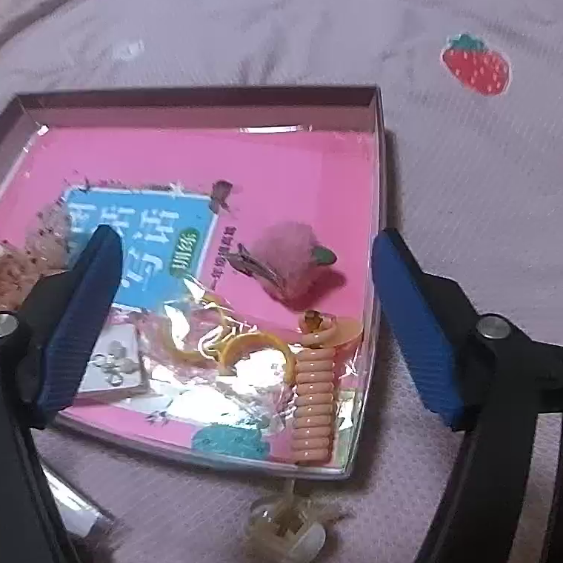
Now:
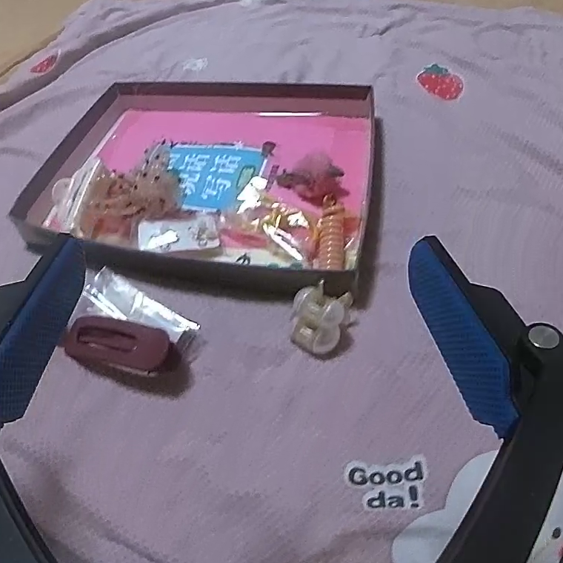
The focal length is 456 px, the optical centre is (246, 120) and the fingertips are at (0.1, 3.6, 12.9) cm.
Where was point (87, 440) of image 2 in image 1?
out of view
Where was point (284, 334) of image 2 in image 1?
[239, 530]
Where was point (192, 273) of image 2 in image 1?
[99, 437]
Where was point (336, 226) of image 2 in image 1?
[322, 367]
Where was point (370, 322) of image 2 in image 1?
[370, 513]
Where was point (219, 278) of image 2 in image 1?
[139, 449]
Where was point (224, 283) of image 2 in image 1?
[150, 455]
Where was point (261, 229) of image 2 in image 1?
[204, 357]
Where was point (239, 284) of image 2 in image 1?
[172, 460]
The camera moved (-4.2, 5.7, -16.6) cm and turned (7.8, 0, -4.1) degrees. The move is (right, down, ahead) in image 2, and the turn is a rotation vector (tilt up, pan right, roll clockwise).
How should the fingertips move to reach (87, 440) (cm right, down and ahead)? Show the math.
Same point in image 1: out of view, so can't triangulate
Estimated depth ≈ 22.9 cm
Right of the camera ≈ -10.3 cm
Down from the camera ≈ 20.8 cm
Offset = (right, down, depth) - fingertips = (-10.3, 20.8, 22.9) - (0.1, 3.6, 12.9) = (-10.4, 17.2, 10.0) cm
Between the fingers? no
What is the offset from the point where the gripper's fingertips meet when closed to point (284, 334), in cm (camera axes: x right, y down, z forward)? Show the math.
Same point in image 1: (239, 530)
Lens distortion: too large to triangulate
Estimated depth ≈ 28.4 cm
Right of the camera ≈ 2.5 cm
Down from the camera ≈ 14.5 cm
Offset = (right, down, depth) - fingertips = (2.5, 14.5, 28.4) - (0.1, 3.6, 12.9) = (2.4, 10.9, 15.5) cm
Between the fingers? no
